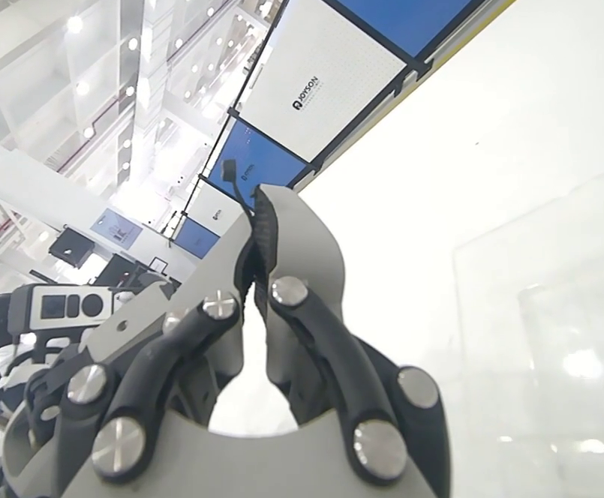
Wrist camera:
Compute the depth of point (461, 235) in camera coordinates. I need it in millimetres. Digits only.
268
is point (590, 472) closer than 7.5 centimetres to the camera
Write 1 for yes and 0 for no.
0
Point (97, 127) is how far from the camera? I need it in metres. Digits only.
6.386
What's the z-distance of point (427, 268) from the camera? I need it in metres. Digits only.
0.283
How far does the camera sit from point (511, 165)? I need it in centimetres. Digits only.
26.2
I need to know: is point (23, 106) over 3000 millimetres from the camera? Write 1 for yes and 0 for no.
1
